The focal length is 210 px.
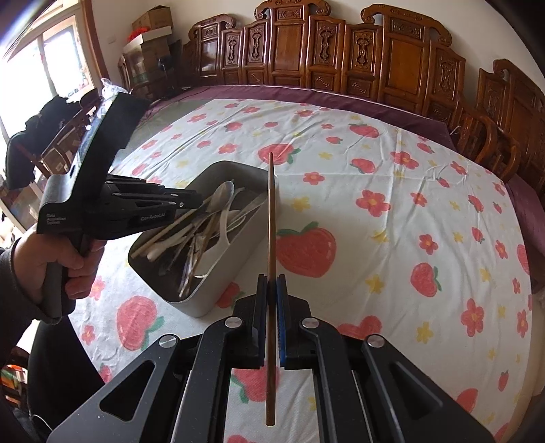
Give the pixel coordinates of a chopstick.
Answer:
(270, 218)

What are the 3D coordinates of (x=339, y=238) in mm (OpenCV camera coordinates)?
(90, 11, 270)

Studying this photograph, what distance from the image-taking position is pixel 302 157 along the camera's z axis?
385mm

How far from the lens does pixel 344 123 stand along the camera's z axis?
47.3 centimetres

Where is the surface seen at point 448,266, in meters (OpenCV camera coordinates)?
(0.255, 0.053, 0.219)

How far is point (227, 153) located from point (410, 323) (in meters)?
0.44

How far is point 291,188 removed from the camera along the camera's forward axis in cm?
33.6

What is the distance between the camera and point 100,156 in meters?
0.10

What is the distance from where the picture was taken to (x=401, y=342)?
0.580 ft

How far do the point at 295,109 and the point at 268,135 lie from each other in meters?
0.18

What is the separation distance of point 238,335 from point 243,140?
452mm

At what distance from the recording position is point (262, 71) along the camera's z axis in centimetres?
111.6

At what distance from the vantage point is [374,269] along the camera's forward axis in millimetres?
237

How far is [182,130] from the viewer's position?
547 mm

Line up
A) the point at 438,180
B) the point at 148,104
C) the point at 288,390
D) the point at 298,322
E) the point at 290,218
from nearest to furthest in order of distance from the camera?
1. the point at 298,322
2. the point at 148,104
3. the point at 288,390
4. the point at 290,218
5. the point at 438,180

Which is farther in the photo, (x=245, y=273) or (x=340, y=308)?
(x=245, y=273)

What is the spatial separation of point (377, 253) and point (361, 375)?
217 millimetres
